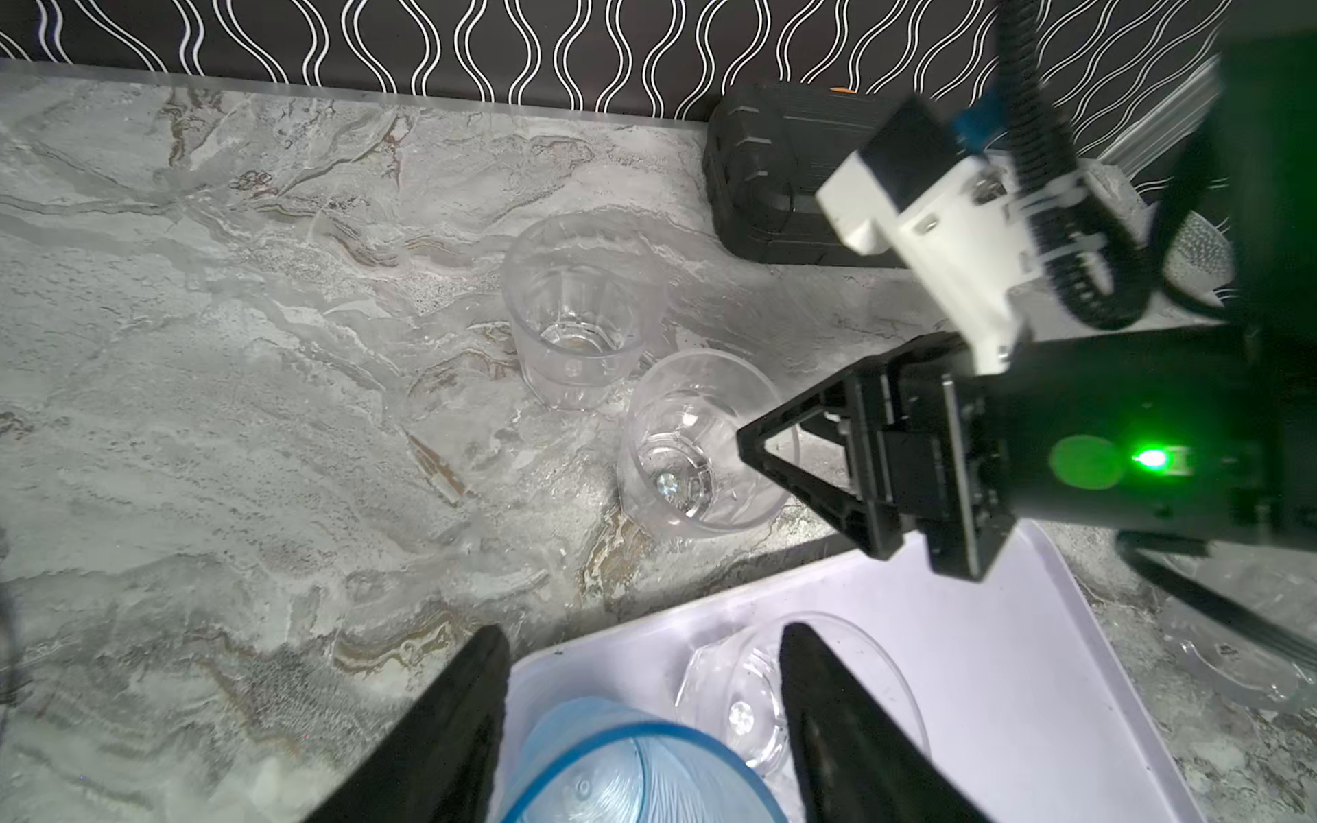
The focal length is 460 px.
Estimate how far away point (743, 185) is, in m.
0.338
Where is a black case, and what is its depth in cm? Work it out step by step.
Position in the image: (784, 129)
Endpoints: (801, 263), (808, 86)
Size in the image = sqrt((808 - 801)**2 + (263 - 86)**2) = 177 px
Physical size ~ 14.1 cm
Distance from the camera = focal length * physical size / size in the image = 460 * 14.1 / 177 = 36.6 cm
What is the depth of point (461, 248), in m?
0.329
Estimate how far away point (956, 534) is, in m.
0.157
